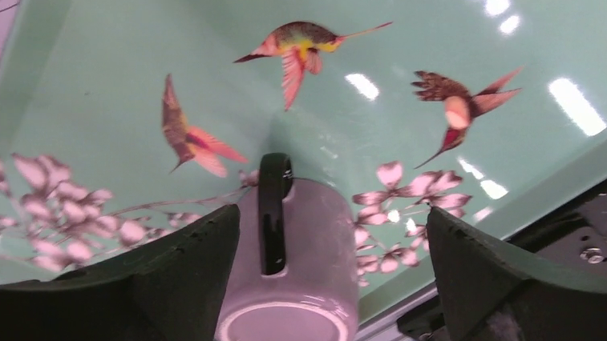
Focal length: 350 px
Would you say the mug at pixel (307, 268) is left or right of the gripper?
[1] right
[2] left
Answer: [2]
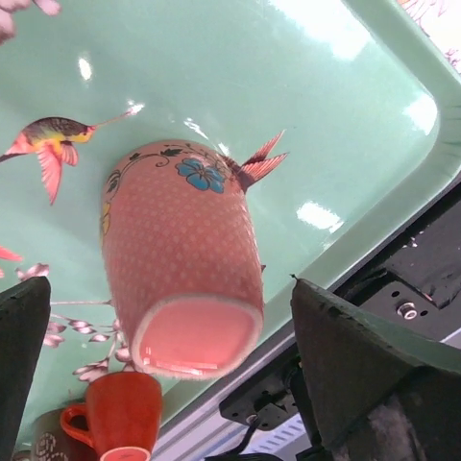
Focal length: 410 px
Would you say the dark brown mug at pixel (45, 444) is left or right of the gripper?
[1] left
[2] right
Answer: [1]
